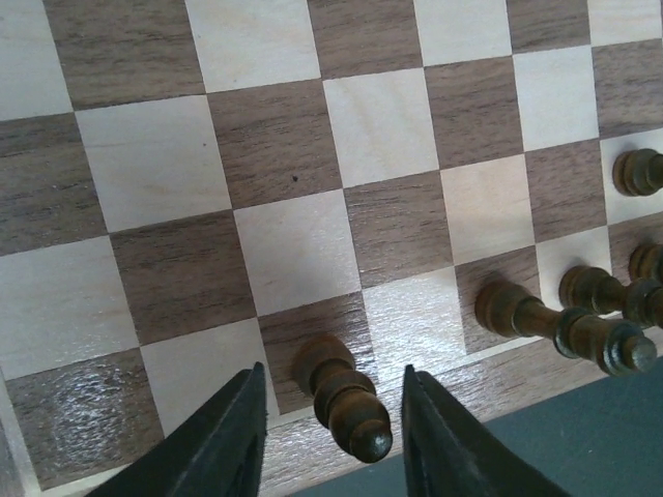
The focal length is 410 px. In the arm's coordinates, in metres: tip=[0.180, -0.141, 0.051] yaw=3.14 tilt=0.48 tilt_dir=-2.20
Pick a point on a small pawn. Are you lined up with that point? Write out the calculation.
Small pawn: at (638, 168)
Going straight down, the gripper lands at: (335, 391)
Gap right in the image: about 0.108 m
Gap up in the image: about 0.057 m
Image right, in the arm's axes = (cos(yaw), sin(yaw)) = (cos(3.14), sin(3.14)) = (-1.000, 0.002)
Image up, in the arm's axes = (-sin(yaw), cos(yaw)) = (-0.002, -1.000)
Move = gap right * image right + gap up * image up = 0.108 * (-1.000, 0.002) + 0.057 * (-0.002, -1.000) = (-0.108, -0.057) m
Goal = tip + move = (0.180, -0.141) + (-0.108, -0.057) = (0.072, -0.198) m
Distance to move = sqrt((-0.108)^2 + (-0.057)^2) = 0.122 m
Lined up (within 0.02 m)? 0.122 >= 0.02, so no
